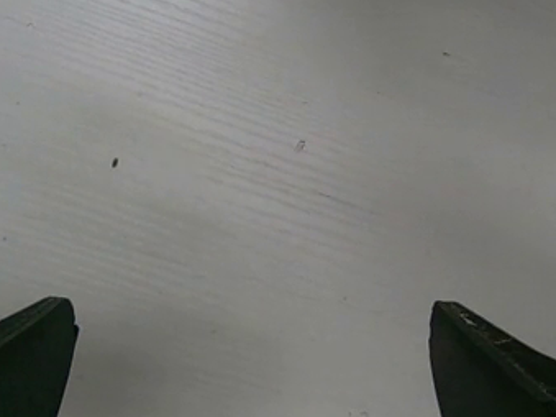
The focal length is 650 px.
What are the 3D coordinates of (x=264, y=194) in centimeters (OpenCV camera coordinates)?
(-0.5, -0.5, 26.2)

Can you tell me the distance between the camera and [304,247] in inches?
10.59

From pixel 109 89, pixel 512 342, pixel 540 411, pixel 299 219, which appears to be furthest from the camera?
pixel 299 219

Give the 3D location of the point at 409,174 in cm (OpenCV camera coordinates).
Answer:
(5.7, -1.4, 27.9)

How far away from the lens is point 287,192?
26.5cm

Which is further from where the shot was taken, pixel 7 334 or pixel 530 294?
pixel 530 294

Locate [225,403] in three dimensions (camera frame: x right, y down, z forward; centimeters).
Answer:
(-2.2, 8.2, 26.7)

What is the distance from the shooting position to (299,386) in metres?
0.276

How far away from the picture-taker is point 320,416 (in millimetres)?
280

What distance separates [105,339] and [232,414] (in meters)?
0.063

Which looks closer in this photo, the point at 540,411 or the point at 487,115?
the point at 540,411

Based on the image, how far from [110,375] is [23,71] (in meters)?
0.120

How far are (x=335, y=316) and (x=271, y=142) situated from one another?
7.9 centimetres

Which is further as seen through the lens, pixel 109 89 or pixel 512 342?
pixel 109 89

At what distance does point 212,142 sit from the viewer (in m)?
0.253

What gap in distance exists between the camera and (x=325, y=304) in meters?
0.275

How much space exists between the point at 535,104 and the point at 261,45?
5.09 inches

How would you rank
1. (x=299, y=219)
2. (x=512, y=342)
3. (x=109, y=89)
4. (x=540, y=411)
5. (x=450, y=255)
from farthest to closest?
(x=450, y=255) → (x=299, y=219) → (x=109, y=89) → (x=512, y=342) → (x=540, y=411)

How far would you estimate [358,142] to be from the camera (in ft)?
0.888

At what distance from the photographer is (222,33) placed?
0.250 meters

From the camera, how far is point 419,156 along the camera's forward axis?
0.279 meters

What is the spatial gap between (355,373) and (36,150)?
0.162 m

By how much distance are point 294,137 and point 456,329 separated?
0.485ft
